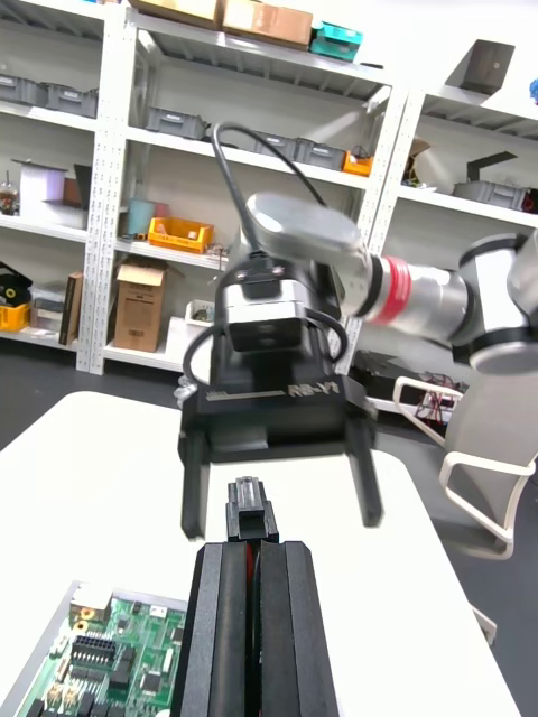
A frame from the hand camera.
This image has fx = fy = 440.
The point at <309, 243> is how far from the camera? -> I'd say 35 cm.
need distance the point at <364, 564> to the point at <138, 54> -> It comes to 238 cm.
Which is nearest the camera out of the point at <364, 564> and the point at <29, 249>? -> The point at <364, 564>.
